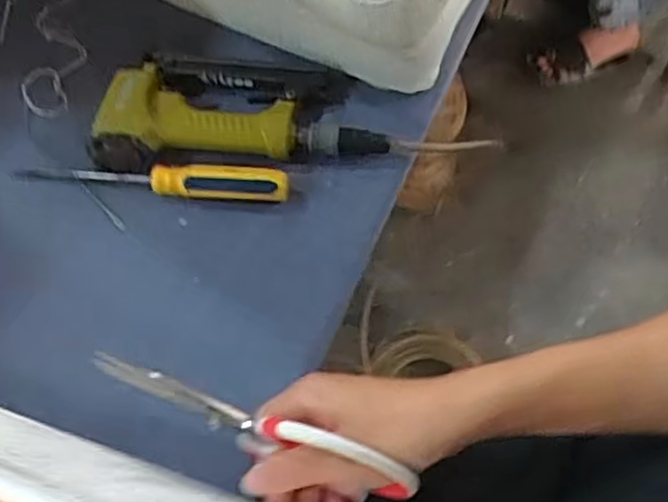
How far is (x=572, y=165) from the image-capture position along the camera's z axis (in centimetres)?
146.4

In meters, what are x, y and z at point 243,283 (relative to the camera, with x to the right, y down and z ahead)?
(-0.074, 0.027, 0.571)

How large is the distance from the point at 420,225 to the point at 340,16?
0.860 metres

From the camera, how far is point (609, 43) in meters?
1.533

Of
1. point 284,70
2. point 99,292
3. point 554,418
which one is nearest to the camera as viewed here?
point 554,418

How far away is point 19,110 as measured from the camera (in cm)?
67.5

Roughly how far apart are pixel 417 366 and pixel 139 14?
788 millimetres

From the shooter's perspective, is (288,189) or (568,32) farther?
(568,32)

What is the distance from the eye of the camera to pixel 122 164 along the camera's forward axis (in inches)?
23.80

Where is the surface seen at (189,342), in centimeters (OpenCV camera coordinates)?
(-11.4, 7.3, 55.3)

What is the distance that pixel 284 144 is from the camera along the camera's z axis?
608 mm

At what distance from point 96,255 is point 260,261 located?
13.6cm

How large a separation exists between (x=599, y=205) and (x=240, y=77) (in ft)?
3.384

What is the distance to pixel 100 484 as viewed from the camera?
417 millimetres

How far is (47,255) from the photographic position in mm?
579

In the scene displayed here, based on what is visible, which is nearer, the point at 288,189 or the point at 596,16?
the point at 288,189

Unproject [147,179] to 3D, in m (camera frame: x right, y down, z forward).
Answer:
(-0.160, -0.061, 0.604)

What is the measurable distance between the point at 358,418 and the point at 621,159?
1285 mm

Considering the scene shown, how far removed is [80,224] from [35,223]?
3.5cm

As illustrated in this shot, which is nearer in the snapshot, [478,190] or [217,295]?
[217,295]

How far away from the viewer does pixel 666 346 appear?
0.377 m

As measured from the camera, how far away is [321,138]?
0.612 m

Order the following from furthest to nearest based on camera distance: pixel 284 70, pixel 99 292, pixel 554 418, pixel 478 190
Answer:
pixel 478 190
pixel 284 70
pixel 99 292
pixel 554 418
